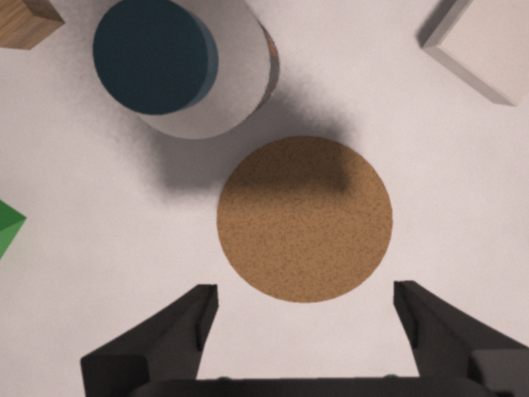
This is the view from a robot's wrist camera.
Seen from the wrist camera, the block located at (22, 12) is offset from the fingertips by 13 cm to the left.
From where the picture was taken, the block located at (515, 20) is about 18 cm away.
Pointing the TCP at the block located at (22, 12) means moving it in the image up.
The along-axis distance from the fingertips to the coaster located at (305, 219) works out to 8 cm.
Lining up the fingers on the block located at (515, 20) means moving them 10 cm to the right and 11 cm up.
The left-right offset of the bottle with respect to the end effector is 3 cm to the left.
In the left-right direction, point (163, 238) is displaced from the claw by 8 cm to the left.
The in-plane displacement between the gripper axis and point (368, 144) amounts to 4 cm to the right and 4 cm up.
